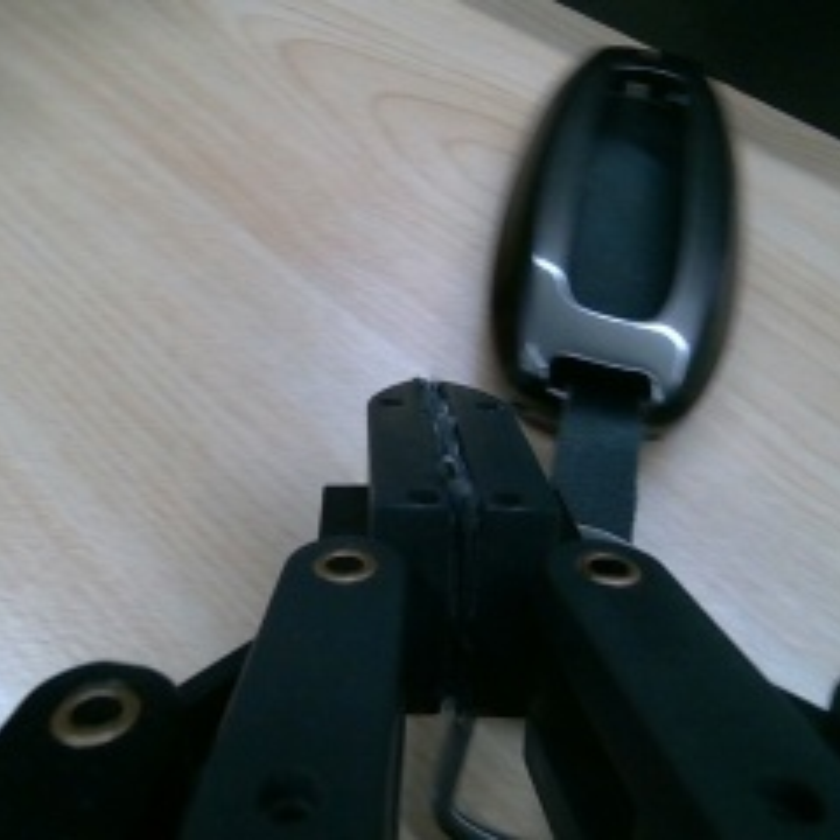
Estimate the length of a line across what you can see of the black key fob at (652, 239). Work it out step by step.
Physical span ≈ 3.7 cm
Edges: (510, 211), (730, 255)
Span in pixels = √((730 − 510)² + (255 − 211)²) = 224 px
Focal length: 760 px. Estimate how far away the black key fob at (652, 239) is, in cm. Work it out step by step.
Distance from the camera = focal length × physical span / span in pixels = 760 × 3.7 / 224 = 12.6 cm
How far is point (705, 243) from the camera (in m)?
0.123
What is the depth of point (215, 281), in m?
0.143
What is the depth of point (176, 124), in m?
0.166
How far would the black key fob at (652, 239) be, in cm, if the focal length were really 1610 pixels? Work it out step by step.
Distance from the camera = focal length × physical span / span in pixels = 1610 × 3.7 / 224 = 26.6 cm
